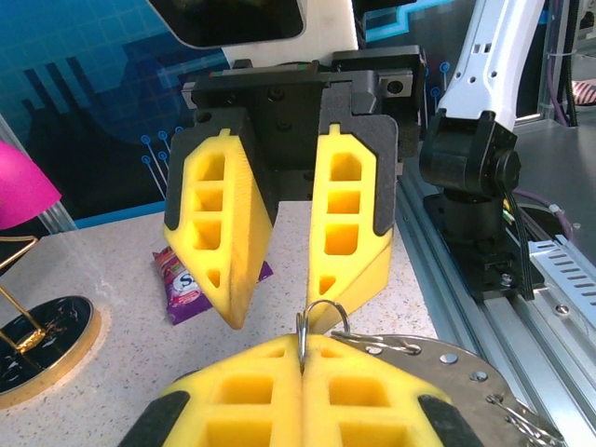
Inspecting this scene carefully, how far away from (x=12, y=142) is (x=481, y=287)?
845mm

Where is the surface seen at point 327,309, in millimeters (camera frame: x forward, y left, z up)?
(107, -9, -25)

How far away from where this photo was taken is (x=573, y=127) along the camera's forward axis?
603 millimetres

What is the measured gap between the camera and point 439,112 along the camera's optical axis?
0.363m

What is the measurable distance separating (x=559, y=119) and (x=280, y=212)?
512 mm

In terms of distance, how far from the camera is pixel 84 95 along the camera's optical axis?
666 mm

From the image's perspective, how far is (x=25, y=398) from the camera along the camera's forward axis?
15.44 inches

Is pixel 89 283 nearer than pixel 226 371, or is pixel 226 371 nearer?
pixel 226 371

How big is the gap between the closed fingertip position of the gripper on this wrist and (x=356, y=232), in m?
0.041

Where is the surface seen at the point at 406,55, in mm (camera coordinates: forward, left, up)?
(132, -40, 61)

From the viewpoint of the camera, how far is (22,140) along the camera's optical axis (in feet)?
2.348

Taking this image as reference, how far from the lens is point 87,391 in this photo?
1.258 feet

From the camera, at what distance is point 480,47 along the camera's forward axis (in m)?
0.331

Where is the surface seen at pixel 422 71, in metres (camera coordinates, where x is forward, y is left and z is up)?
(0.134, -0.046, 0.056)

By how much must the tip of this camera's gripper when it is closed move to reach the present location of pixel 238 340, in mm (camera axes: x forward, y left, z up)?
(300, 65, -93)

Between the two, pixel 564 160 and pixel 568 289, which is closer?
pixel 568 289

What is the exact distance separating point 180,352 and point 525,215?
437 mm

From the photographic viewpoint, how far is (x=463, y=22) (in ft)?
1.846

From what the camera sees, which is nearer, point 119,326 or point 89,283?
point 119,326

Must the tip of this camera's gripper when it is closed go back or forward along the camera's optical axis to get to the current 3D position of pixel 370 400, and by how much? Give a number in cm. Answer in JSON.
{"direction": "back", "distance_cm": 2.1}

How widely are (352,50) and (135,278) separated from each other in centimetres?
50.0

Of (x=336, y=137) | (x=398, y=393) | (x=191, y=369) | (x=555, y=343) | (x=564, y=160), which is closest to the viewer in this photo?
(x=398, y=393)

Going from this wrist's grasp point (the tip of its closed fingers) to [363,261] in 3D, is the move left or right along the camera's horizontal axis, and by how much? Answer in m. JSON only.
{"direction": "right", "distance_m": 0.018}

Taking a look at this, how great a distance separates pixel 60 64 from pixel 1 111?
0.166m

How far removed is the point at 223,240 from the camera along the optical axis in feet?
0.386

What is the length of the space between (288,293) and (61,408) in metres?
0.265

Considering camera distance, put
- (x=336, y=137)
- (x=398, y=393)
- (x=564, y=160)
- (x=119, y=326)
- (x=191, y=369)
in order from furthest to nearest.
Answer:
(x=564, y=160), (x=119, y=326), (x=191, y=369), (x=336, y=137), (x=398, y=393)
